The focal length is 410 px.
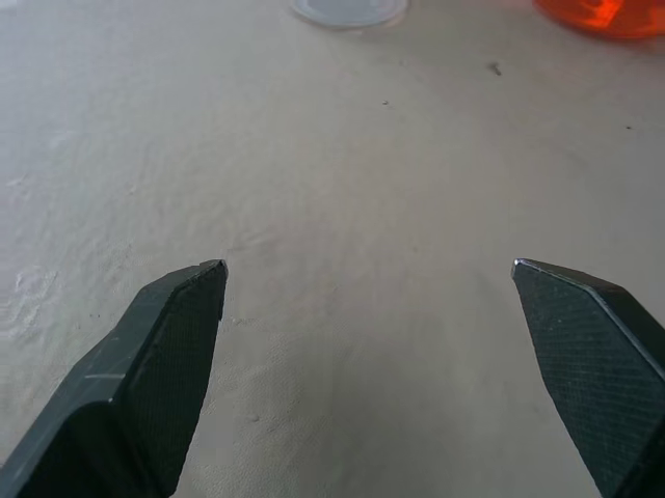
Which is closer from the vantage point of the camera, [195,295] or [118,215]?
[195,295]

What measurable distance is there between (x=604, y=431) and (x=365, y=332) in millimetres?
65

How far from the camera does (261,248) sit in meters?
0.14

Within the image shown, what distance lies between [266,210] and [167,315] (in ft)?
0.26

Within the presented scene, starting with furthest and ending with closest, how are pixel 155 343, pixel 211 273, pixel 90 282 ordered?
pixel 90 282
pixel 211 273
pixel 155 343

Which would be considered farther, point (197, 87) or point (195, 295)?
point (197, 87)

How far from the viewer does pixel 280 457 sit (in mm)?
103

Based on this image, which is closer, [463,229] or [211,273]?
[211,273]

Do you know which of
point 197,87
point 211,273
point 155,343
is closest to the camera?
point 155,343

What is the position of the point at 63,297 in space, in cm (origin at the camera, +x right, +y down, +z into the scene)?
(-8.1, 1.4, 12.5)

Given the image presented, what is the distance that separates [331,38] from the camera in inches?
7.86

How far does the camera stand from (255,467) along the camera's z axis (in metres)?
0.10

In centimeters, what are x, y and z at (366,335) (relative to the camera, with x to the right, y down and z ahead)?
(1.0, 2.4, 12.1)

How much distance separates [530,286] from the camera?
95 millimetres

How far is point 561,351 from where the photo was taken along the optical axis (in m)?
0.08

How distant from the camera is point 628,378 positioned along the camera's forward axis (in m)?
0.06

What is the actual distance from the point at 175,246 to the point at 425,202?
3.45 inches

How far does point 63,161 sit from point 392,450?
0.500 ft

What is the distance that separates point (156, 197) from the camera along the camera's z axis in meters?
0.15

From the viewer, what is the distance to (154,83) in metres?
0.18

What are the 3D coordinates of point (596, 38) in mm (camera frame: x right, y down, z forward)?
(135, -109, 206)

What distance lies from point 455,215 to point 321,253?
0.05 meters

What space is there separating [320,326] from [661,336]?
8.1 cm
